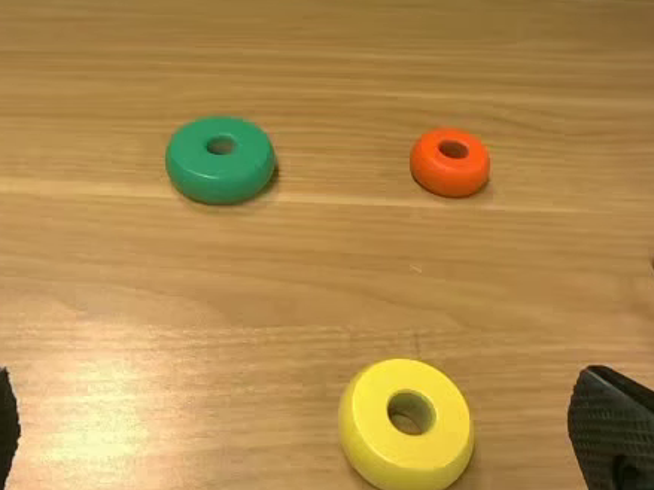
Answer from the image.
[INFO] dist the surface at (285,465) to the surface at (91,186): 177mm
[INFO] dist the surface at (158,338) to the surface at (373,350): 90mm
[INFO] dist the surface at (319,105) to the surface at (566,9): 288mm
[INFO] foreground pick, the surface at (91,186) vs the surface at (566,9): The surface at (91,186)
[INFO] closer: the surface at (285,465) or the surface at (319,105): The surface at (285,465)
[INFO] camera-to-surface at (134,425) distance: 217mm
[INFO] the surface at (158,338) camera distance: 243mm
